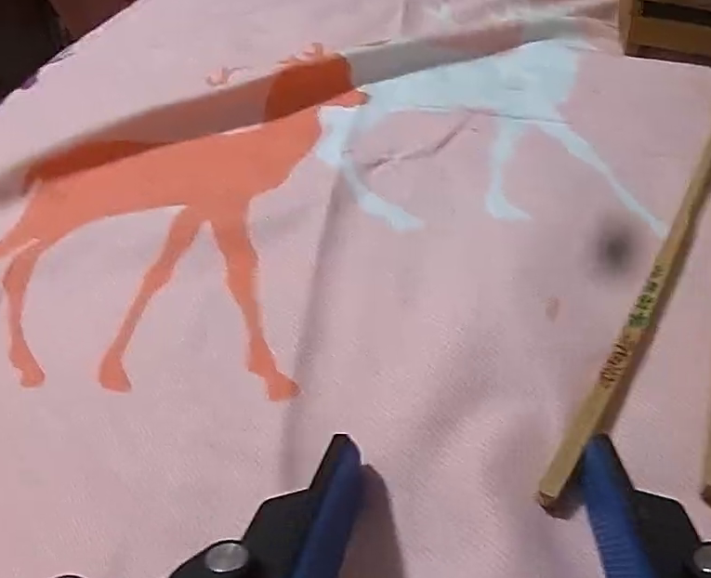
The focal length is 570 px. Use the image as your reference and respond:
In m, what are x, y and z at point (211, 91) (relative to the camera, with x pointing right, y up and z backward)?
(-0.070, 0.090, -0.249)

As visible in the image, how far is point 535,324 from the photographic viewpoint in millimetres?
149

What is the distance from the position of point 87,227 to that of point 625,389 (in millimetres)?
198

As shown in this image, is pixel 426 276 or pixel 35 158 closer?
pixel 426 276

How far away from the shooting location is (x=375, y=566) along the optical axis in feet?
0.36

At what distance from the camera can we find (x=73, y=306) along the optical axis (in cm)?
18.0

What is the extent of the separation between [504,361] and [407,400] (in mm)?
27

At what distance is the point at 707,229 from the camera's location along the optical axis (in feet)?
0.54

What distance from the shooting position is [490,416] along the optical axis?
0.13m

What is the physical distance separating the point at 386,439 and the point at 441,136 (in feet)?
0.43

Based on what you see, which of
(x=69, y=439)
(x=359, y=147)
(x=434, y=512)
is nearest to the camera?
(x=434, y=512)

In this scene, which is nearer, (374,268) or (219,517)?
(219,517)

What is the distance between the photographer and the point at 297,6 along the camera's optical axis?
1.168 ft

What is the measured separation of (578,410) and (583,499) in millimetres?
24

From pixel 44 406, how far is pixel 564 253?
166mm

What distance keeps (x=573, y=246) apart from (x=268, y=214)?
10.3cm

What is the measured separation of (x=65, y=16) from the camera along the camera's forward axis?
4.620 feet

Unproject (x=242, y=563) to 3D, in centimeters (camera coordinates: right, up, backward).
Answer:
(-1.8, -4.0, -7.7)

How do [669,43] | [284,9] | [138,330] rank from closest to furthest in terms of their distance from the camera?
[138,330] → [669,43] → [284,9]

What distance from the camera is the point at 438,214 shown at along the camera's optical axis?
0.19m

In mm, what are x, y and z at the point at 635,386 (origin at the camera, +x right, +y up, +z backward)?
(70, -25, -130)

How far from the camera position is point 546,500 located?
0.373ft

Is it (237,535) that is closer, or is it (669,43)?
(237,535)
